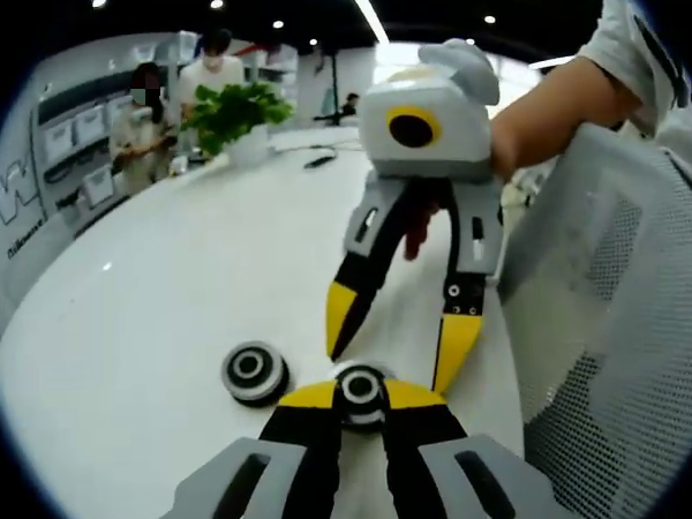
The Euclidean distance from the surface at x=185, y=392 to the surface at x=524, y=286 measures thirty-one centimetres.
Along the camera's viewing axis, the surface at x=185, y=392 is thirteen centimetres out.
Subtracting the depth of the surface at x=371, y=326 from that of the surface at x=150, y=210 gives thirty-two centimetres.
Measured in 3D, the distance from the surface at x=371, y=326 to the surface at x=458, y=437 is thirteen centimetres.
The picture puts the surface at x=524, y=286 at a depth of twenty centimetres.
